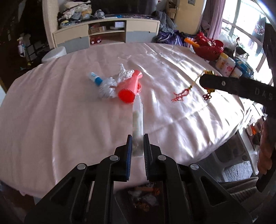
Measure the pink cone near <129, 87> to the bin near <145, 198>, straight line.
(1) 683 mm
(2) 470 mm
2
Looking at this photo, what's the depth of the pink cone near <129, 87>?
(1) 102 mm
(2) 203 mm
2
Which one's nearer, the point at <123, 36> or the bin near <145, 198>?
(1) the bin near <145, 198>
(2) the point at <123, 36>
1
Given the point at <189, 149> and the point at <215, 97>, return the one closer to the camera.
(1) the point at <215, 97>
(2) the point at <189, 149>
2
What's the depth to the point at <174, 58>?
(1) 1946 mm
(2) 1134 mm
(3) 385 mm
(4) 661 mm
3
